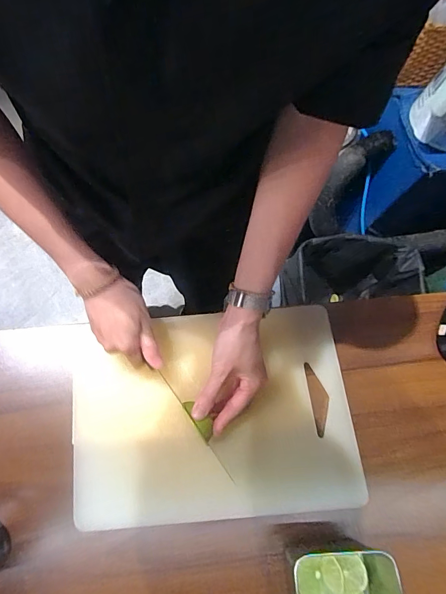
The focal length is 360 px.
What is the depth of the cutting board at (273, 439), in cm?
45.8
